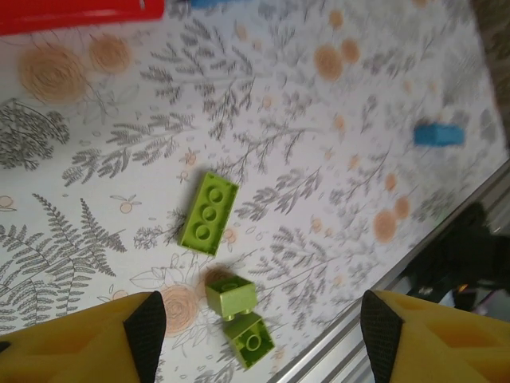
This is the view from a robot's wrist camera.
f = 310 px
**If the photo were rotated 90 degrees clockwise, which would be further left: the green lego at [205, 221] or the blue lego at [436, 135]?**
the green lego

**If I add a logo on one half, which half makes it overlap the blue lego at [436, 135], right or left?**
right

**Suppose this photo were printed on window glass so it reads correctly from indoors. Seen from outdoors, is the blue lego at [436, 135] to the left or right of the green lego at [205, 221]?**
left

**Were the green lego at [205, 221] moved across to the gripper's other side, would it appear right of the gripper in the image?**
yes

